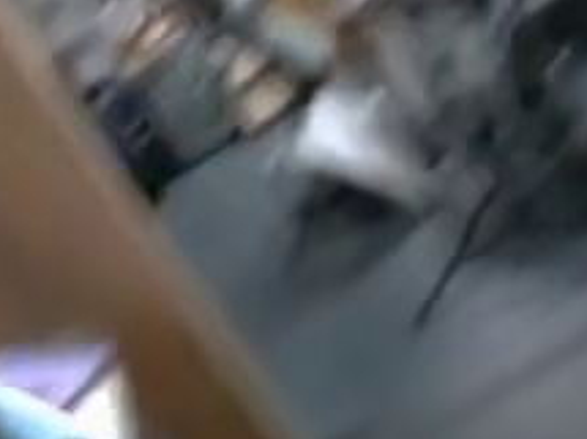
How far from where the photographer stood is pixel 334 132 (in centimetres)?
338.1

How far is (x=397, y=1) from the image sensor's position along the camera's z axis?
2.53 m

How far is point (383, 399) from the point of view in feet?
7.60

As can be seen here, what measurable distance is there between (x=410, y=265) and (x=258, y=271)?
3.018ft

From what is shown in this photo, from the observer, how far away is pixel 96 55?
22.770 feet

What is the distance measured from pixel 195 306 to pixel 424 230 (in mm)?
2157

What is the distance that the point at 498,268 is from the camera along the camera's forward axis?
2613mm

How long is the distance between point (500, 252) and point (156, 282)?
1.82 metres

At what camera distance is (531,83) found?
2307 millimetres

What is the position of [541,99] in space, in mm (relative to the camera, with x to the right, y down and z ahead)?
(563, -278, 2339)

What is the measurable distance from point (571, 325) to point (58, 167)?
0.60m

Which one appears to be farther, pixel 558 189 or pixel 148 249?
pixel 558 189

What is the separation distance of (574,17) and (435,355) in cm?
215.2

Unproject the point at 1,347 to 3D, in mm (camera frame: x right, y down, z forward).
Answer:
(-457, 201, 1353)

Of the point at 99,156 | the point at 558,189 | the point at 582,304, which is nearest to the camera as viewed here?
the point at 582,304

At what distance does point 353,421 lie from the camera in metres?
2.29

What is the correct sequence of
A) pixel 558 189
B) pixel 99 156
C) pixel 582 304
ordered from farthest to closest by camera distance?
pixel 558 189, pixel 99 156, pixel 582 304

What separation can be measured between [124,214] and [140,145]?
563.1 centimetres

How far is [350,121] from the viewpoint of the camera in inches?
137.71

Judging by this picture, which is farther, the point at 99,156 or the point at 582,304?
the point at 99,156

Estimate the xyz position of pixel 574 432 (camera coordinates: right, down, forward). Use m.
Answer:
(0.144, 0.113, 0.515)

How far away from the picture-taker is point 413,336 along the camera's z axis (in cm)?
252.4
